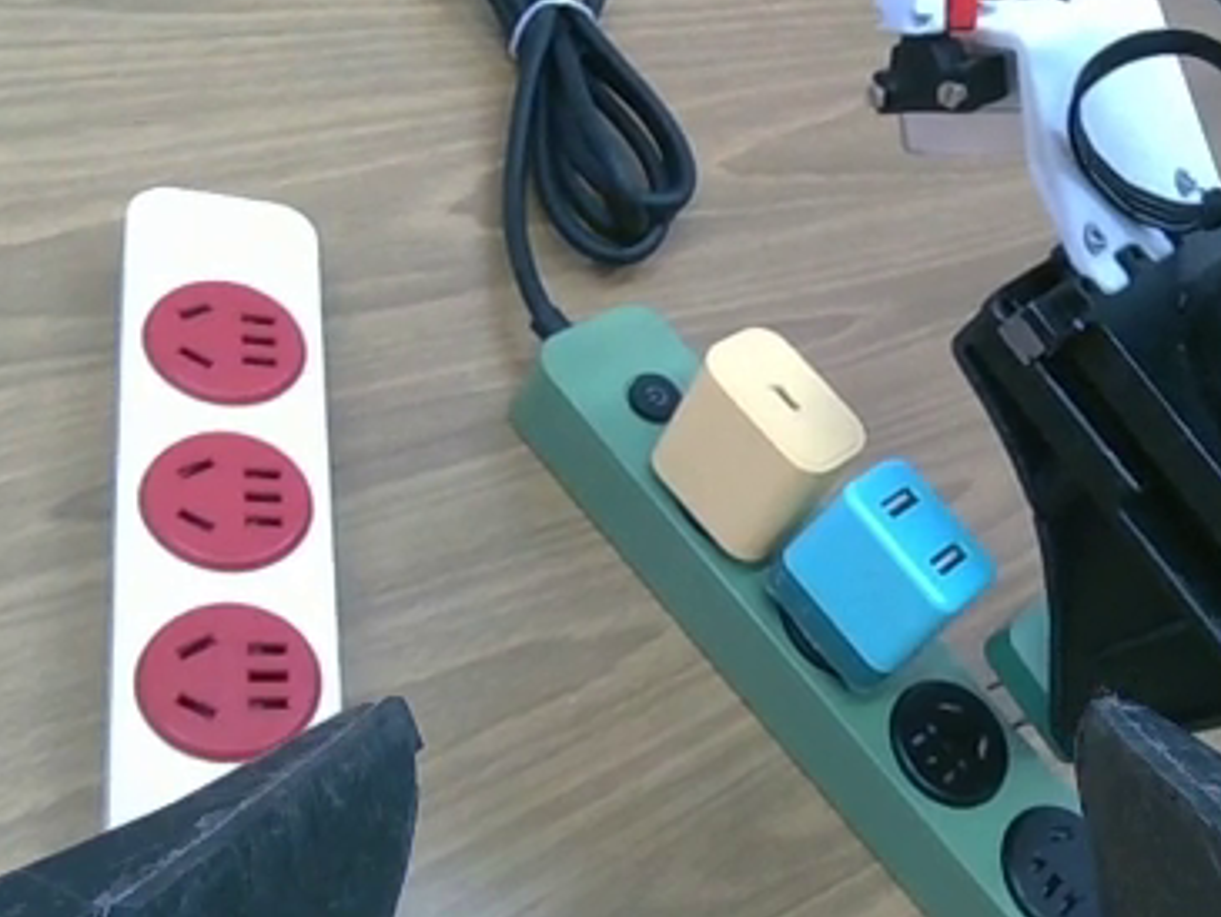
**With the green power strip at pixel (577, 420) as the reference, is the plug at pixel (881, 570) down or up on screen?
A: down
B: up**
A

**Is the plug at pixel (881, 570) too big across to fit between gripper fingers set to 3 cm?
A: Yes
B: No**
A

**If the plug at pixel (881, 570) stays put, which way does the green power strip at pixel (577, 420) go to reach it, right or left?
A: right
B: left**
A

